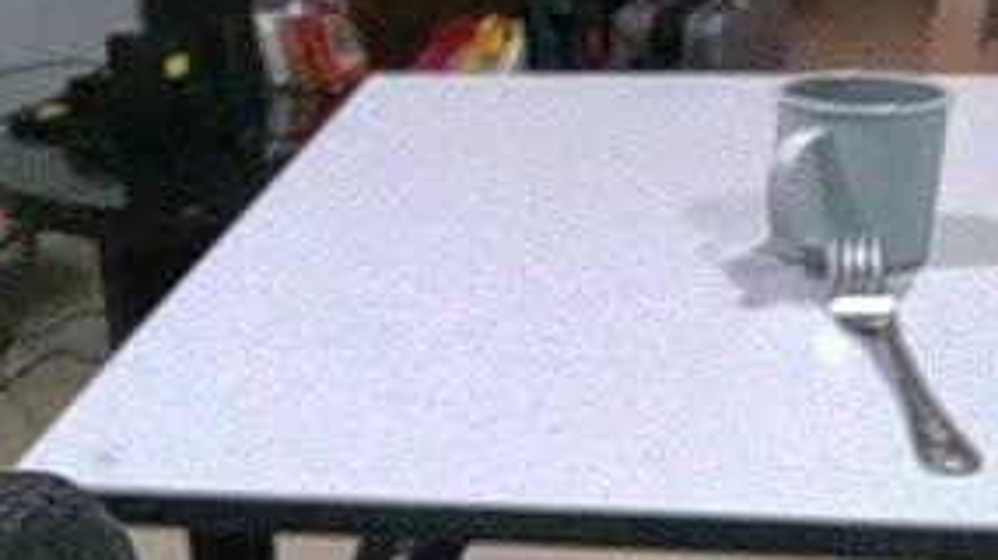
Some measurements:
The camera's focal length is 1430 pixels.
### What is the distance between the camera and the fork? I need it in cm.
57.8

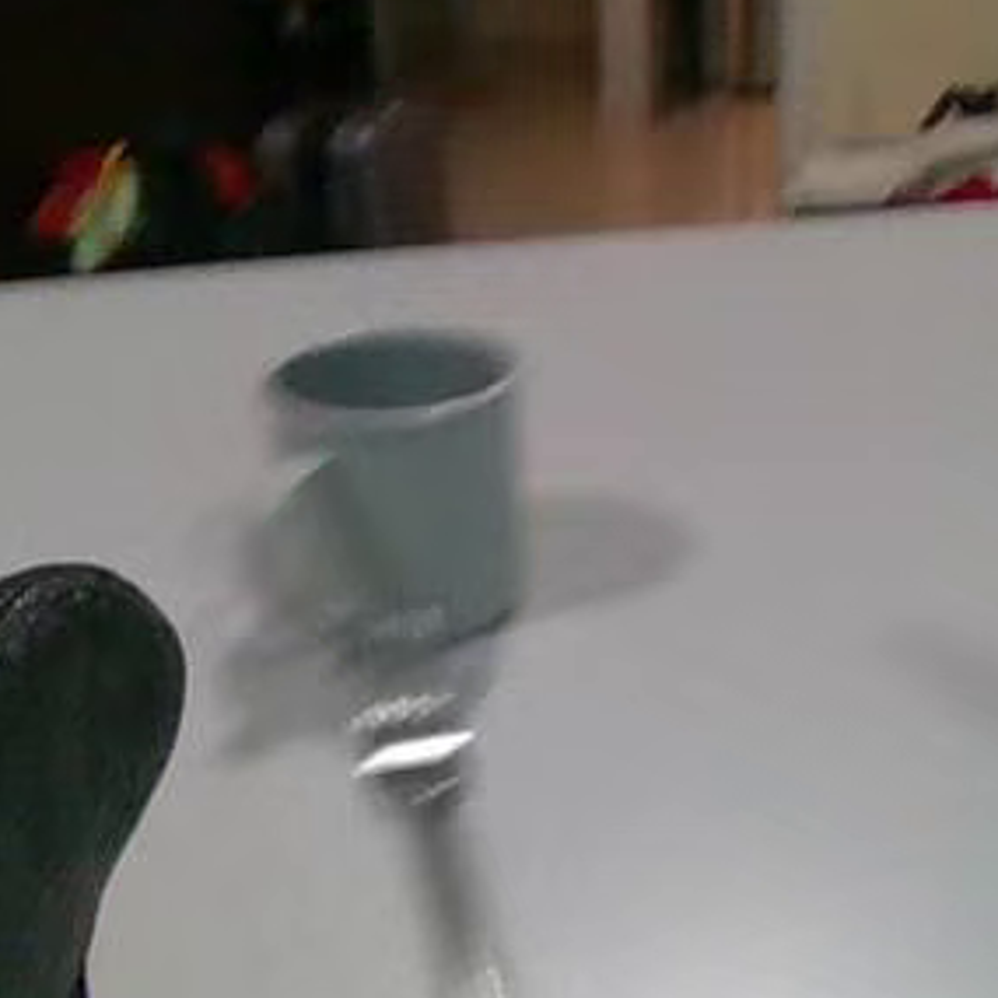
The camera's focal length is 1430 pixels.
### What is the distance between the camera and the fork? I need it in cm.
39.5

